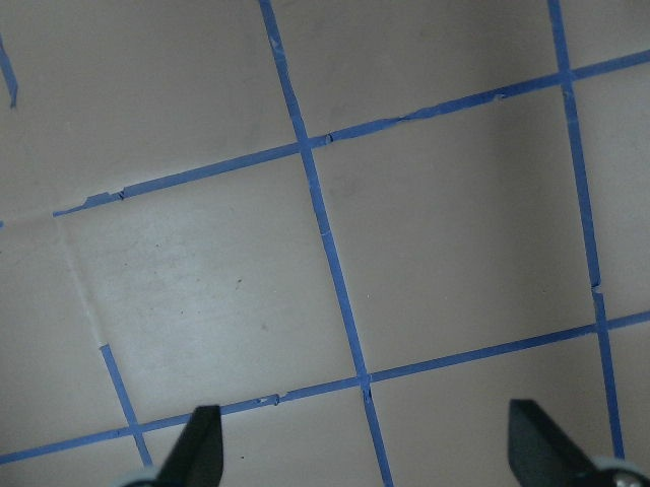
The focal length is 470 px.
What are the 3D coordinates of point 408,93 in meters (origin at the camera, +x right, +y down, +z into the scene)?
(0.073, -0.133, 0.421)

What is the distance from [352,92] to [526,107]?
0.508 feet

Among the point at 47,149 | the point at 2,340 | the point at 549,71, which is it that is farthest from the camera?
the point at 2,340

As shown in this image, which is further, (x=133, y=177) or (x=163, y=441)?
(x=163, y=441)

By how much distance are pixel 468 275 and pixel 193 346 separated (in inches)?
11.07

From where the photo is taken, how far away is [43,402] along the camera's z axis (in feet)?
1.62

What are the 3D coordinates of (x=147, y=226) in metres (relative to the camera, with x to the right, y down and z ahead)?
(-0.172, -0.016, 0.452)

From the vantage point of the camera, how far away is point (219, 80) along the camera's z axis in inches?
16.64

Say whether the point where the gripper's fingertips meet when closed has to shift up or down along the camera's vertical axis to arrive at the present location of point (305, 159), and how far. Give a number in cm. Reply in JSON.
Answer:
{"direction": "up", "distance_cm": 13.5}

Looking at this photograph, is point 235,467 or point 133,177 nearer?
point 133,177

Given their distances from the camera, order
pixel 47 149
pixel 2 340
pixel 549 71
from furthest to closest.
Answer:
pixel 2 340
pixel 47 149
pixel 549 71

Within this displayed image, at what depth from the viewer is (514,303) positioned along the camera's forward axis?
1.504ft

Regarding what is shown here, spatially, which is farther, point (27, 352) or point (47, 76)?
point (27, 352)

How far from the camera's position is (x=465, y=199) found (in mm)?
439

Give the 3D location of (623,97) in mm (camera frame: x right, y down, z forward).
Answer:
(262, -129, 416)

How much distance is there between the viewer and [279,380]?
1.581 feet

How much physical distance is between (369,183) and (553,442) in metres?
0.34

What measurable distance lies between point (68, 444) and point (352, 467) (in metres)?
0.31

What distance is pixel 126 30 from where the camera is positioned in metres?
0.42

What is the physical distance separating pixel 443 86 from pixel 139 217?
0.31 metres

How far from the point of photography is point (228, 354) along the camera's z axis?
477 mm

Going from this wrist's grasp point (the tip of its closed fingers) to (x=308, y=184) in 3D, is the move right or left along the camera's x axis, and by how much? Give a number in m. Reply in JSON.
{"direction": "left", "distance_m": 0.029}

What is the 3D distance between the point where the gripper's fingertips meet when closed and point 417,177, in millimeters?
309

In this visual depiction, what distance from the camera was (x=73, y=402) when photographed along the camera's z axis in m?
0.49

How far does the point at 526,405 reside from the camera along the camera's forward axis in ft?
0.45

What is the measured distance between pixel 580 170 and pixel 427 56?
175 mm

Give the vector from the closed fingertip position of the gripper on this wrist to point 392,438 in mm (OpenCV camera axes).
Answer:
(56, 146, 332)
